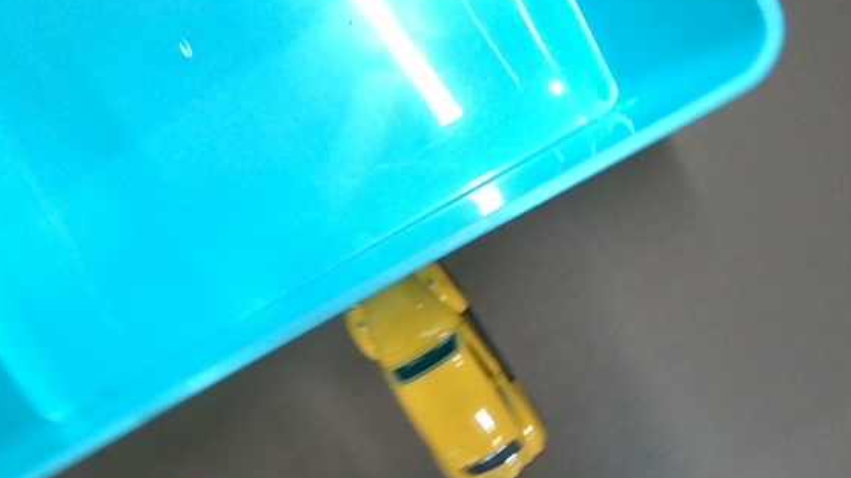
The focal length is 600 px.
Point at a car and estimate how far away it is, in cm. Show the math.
Position in the image: (452, 397)
Opposite edges: (404, 412), (495, 352)
Apparent size = √((495 − 404)² + (412 − 352)²) = 109 px
Physical size ≈ 4.6 cm
Depth = focal length × physical size / apparent size = 600 × 4.6 / 109 = 25.3 cm
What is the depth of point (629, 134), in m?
0.167
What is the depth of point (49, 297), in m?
0.273
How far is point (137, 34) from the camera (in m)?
0.250
